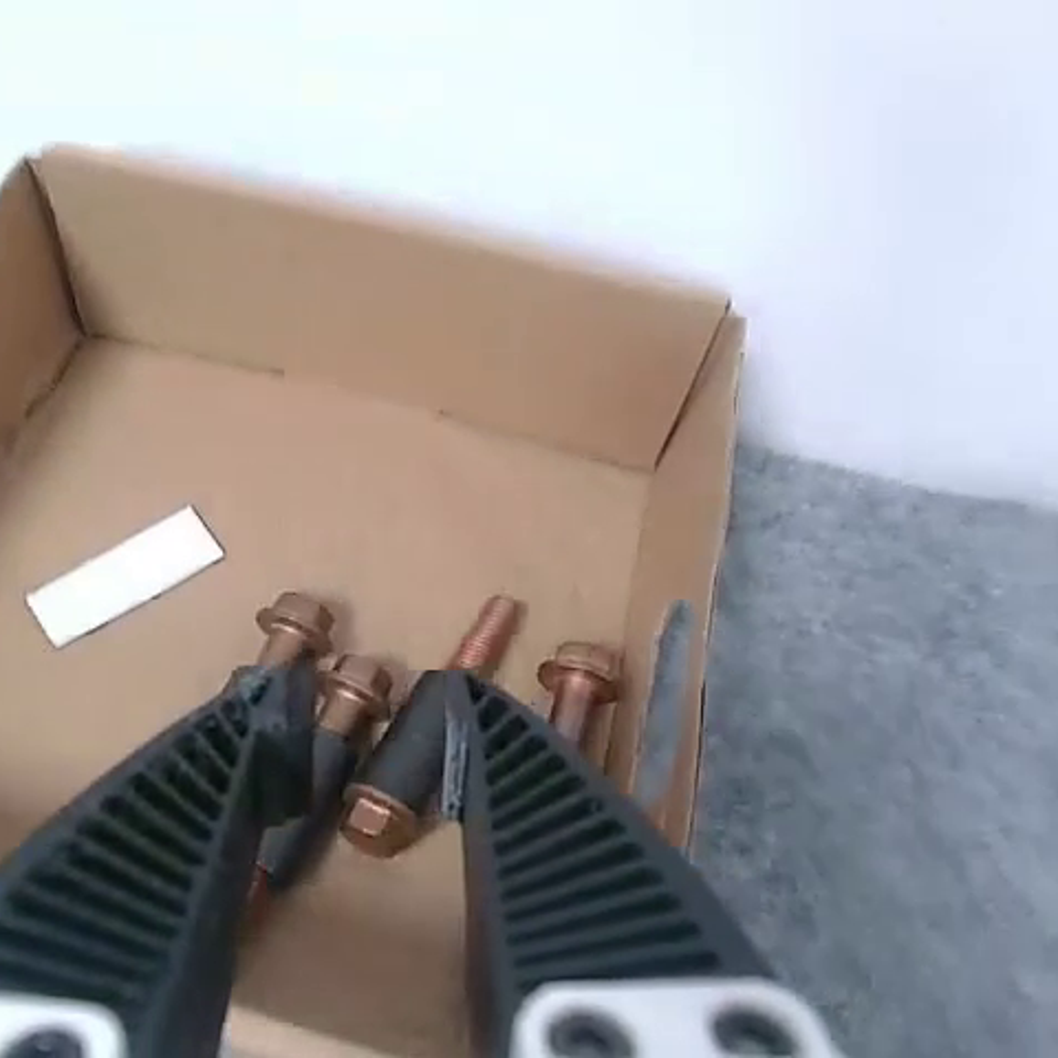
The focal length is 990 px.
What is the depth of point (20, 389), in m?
0.288
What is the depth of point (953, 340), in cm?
26.7
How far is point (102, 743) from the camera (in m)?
0.243
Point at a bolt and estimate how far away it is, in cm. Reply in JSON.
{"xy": [580, 673], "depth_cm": 24.8}
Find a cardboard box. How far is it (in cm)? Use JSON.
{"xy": [413, 417], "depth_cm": 30.2}
